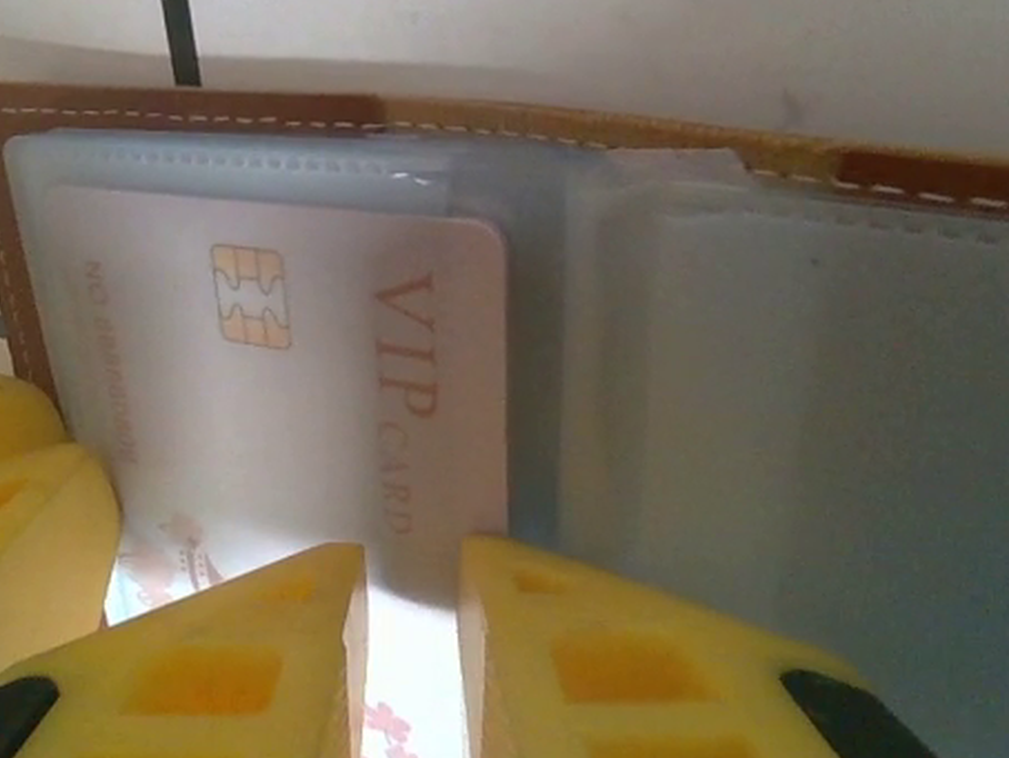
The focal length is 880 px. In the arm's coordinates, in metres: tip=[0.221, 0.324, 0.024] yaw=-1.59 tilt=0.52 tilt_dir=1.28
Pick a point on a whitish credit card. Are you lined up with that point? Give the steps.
Whitish credit card: pixel (327, 363)
Where the gripper would land: (419, 580)
Gap right in the picture ≈ -0.008 m
Gap up in the picture ≈ 0.024 m
Picture right, in the arm's axes = (cos(yaw), sin(yaw)) = (cos(-1.59), sin(-1.59)) = (-0.019, -1.000)
Picture up, in the arm's axes = (-sin(yaw), cos(yaw)) = (1.000, -0.019)
Move = gap right · picture right + gap up · picture up = -0.008 · (-0.019, -1.000) + 0.024 · (1.000, -0.019) = (0.024, 0.008) m
Target = tip + move = (0.221, 0.324) + (0.024, 0.008) = (0.245, 0.332) m
Distance to move = √(0.024² + 0.008²) = 0.025 m
Lined up (within 0.02 m)? 0.025 ≥ 0.02, so no
